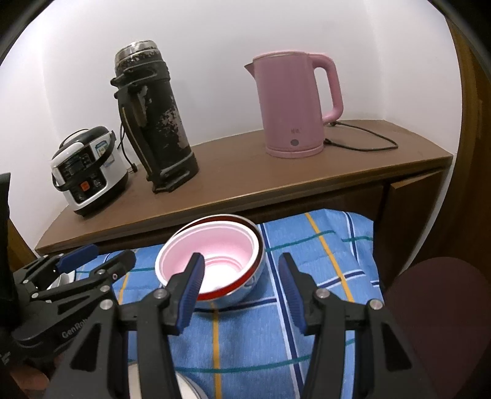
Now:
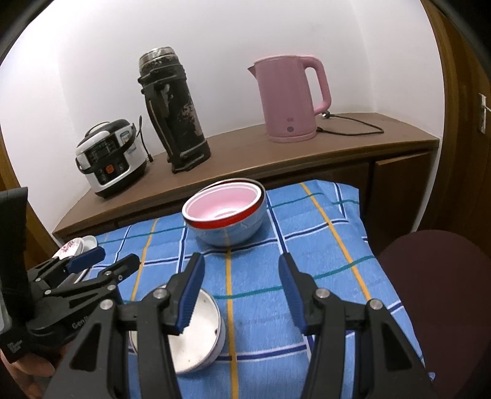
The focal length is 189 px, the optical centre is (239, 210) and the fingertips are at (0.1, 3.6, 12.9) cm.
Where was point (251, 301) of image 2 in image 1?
[242, 378]
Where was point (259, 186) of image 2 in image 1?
[256, 233]
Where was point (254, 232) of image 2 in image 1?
[248, 294]
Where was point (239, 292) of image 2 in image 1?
[228, 366]
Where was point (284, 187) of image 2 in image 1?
[286, 219]
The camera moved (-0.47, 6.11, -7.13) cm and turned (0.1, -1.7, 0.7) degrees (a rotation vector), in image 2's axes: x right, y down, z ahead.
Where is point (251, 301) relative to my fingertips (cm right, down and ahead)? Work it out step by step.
Same point in image 1: (242, 378)
Lens distortion: too large to triangulate
Depth ~ 20.3 cm
Right of the camera ~ 1.4 cm
Down from the camera ~ 10.7 cm
Offset = (right, down, depth) - fingertips = (1.4, 10.7, 20.3) - (0.1, 3.6, 12.9) = (1.3, 7.1, 7.4) cm
Is that point where the fingertips would close? no
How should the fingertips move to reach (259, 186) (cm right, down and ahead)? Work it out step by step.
Same point in image 1: (256, 233)
Lens distortion: small
With the camera's turn undone = (256, 233) rotated by (-0.1, 1.7, -0.7) degrees = (262, 233)
Shift in y = 233 - 186 = 47 px
Pixels from centre = 233 - 210 = 23 px
Depth = (focal length * move down - pixels from centre * move ahead) / shift = (189 * 6.11 - 23 * (-7.13)) / 47 = (1154.79 - (-163.99)) / 47 = 1318.78 / 47 = 28.1 cm
Right of the camera ~ 3.1 cm
Down from the camera ~ -3.5 cm
Offset = (right, down, depth) - fingertips = (3.1, -3.5, 28.1) - (0.1, 3.6, 12.9) = (3.0, -7.1, 15.2) cm
Is that point where the fingertips would close? no
